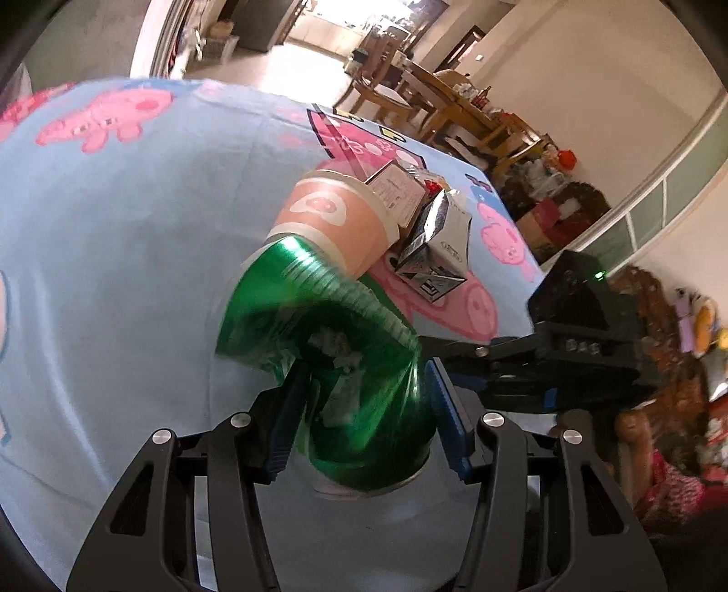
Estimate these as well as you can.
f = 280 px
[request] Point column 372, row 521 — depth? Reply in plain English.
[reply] Point column 372, row 521 has a depth from the camera of 13.1 cm.
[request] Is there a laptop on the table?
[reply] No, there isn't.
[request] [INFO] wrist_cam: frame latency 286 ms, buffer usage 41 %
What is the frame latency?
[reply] 286 ms
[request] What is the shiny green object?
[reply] It looks like a crumpled foil packet.
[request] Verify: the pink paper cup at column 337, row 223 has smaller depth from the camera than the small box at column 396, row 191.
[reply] Yes
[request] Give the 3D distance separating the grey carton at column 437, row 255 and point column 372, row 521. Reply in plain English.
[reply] The segment joining the grey carton at column 437, row 255 and point column 372, row 521 has a length of 19.2 cm.
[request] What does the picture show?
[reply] A black gripper is at a shiny green packet on a blue cloth with pink cartoon figures, near a pinkish cup and small boxes, with wooden furniture in the background.
